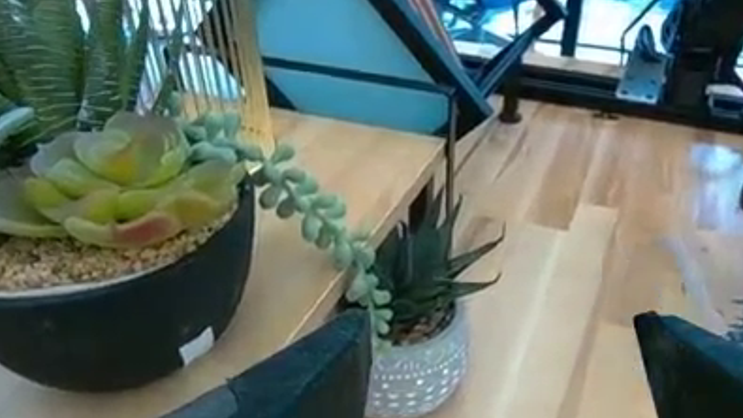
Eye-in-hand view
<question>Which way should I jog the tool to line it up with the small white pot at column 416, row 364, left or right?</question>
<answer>Left.</answer>
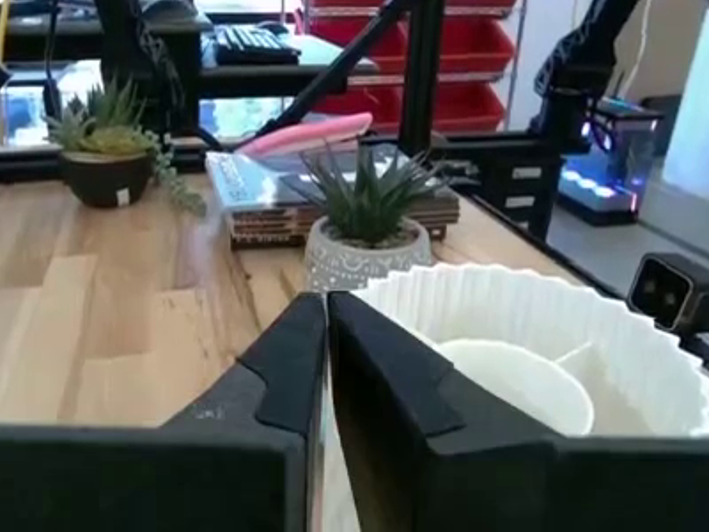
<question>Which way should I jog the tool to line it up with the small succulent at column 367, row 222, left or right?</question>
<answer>Right.</answer>
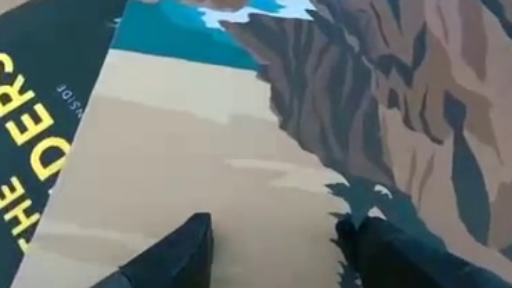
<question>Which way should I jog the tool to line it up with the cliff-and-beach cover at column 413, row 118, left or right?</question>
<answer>Right.</answer>
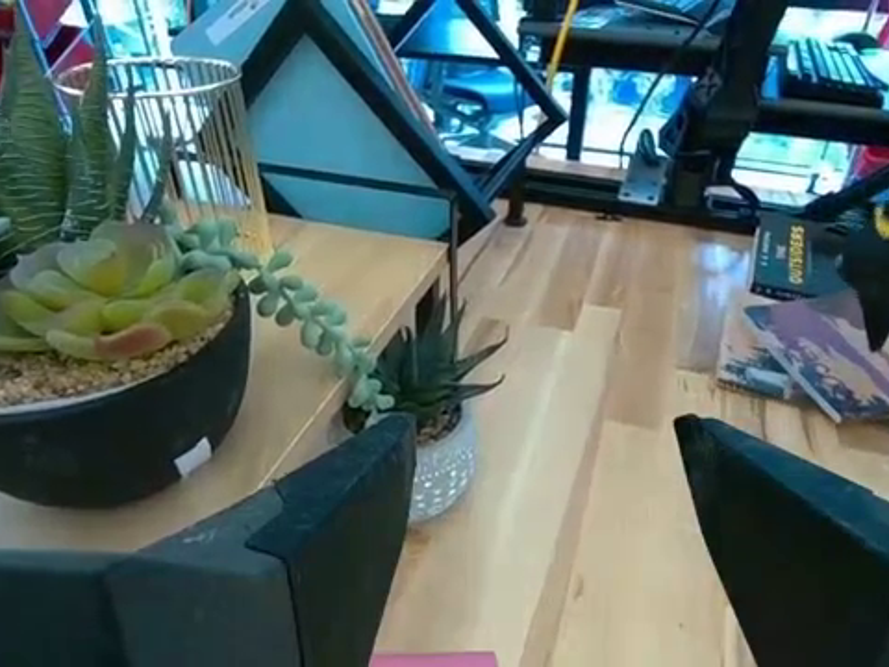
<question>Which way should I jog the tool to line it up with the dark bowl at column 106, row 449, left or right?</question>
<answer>Left.</answer>
